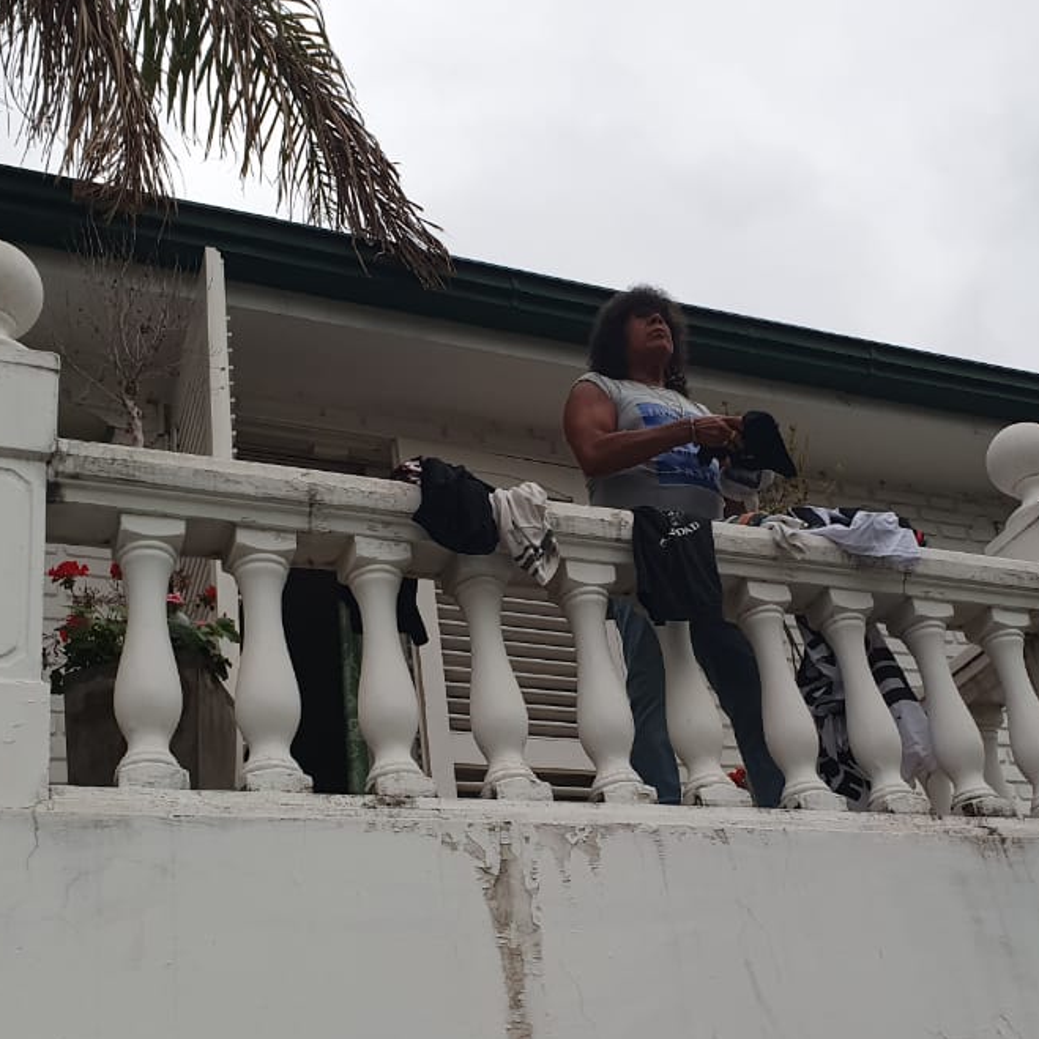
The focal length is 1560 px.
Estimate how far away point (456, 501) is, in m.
3.324
